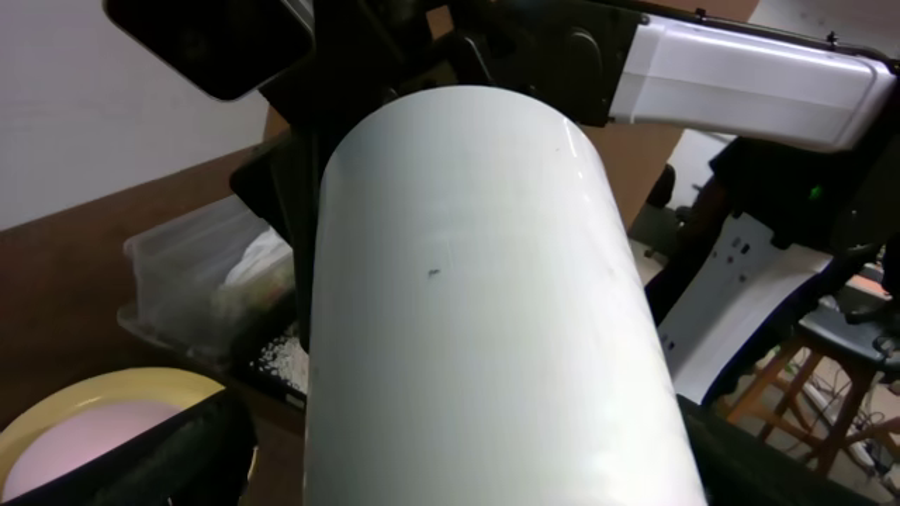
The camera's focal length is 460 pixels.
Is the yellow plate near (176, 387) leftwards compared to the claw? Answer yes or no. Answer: yes
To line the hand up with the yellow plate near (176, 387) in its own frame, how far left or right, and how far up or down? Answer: left by 27.0 centimeters and down by 23.8 centimeters
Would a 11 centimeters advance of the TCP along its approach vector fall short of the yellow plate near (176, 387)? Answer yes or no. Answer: yes
